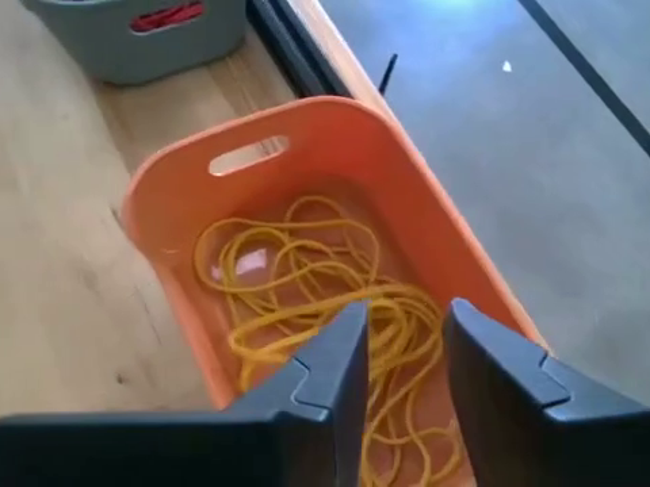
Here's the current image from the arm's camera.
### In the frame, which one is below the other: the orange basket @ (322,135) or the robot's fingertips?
the robot's fingertips

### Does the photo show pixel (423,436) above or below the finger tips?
below

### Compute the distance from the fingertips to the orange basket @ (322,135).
0.104 metres

